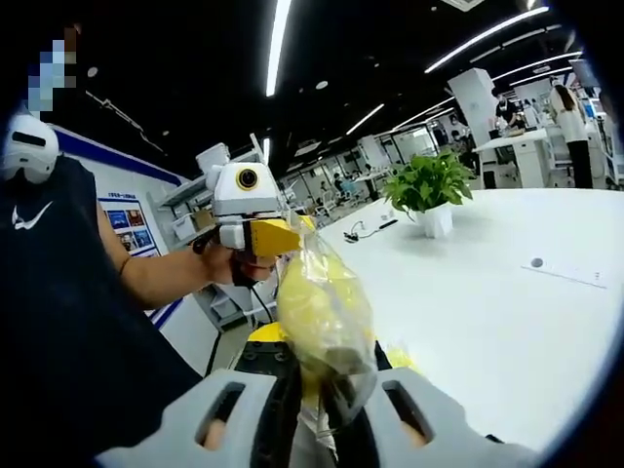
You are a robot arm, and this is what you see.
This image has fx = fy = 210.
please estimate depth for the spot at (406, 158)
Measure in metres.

5.033 metres from the camera.

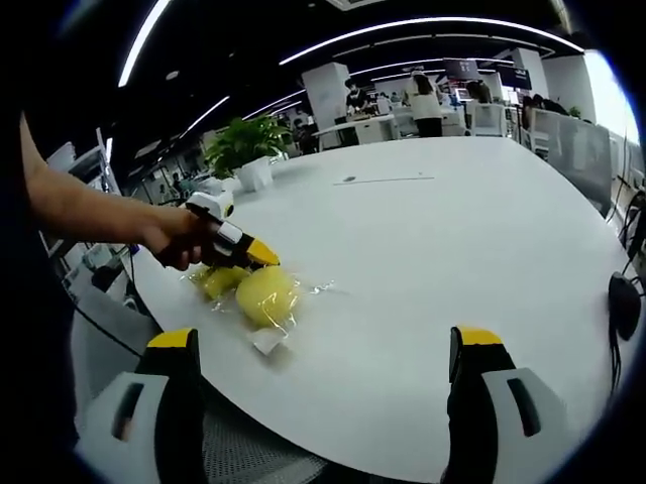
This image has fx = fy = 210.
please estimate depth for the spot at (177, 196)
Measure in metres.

4.952 metres from the camera.

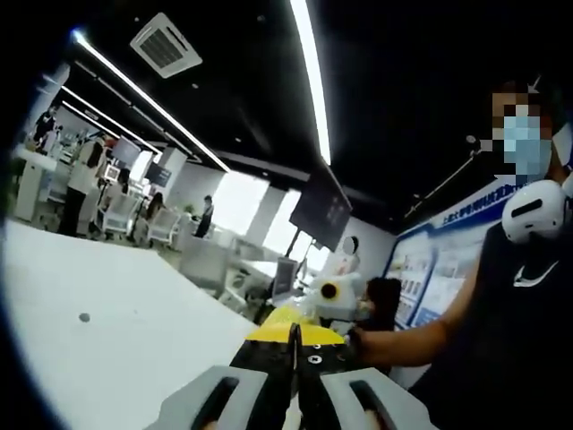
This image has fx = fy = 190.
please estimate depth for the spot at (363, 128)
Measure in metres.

2.114 metres from the camera.

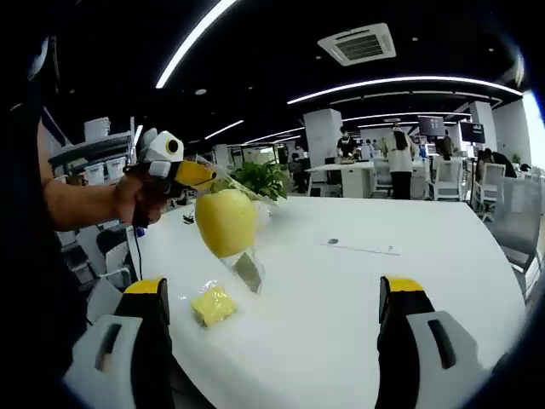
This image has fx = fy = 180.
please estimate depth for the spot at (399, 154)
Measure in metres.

1.986 metres from the camera.

